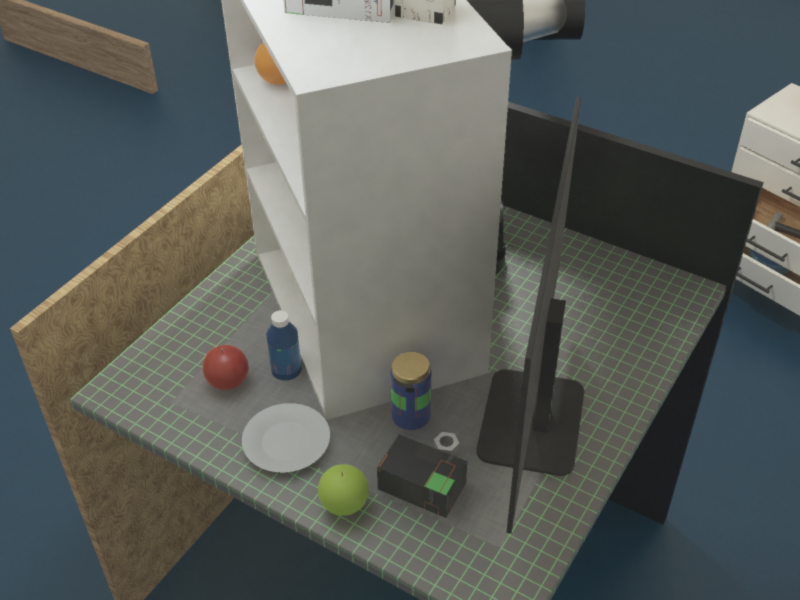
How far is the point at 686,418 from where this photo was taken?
93.66 inches

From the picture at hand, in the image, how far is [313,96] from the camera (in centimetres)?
138.7

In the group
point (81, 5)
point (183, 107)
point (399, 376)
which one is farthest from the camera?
point (81, 5)

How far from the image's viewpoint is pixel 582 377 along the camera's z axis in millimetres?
1910

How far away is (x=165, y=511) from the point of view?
2.455 m

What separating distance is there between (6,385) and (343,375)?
5.429 ft

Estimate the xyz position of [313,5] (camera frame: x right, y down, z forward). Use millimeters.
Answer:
(-129, -438, 1523)

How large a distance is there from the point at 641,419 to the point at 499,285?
0.424 m

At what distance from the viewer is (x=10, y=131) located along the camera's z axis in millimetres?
4008

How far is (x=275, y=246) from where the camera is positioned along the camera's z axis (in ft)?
7.074

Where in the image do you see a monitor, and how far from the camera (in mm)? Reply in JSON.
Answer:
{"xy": [505, 386], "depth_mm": 1882}

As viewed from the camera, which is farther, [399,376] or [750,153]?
[750,153]

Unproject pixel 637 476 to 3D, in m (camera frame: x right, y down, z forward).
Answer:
(0.602, 0.448, 2.598)

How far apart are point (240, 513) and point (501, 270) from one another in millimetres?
1054

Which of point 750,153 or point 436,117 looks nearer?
point 436,117

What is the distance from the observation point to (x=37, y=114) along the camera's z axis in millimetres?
4093

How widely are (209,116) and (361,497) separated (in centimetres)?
272.2

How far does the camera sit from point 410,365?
5.739 feet

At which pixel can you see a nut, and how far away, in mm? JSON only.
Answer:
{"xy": [447, 439], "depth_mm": 1793}
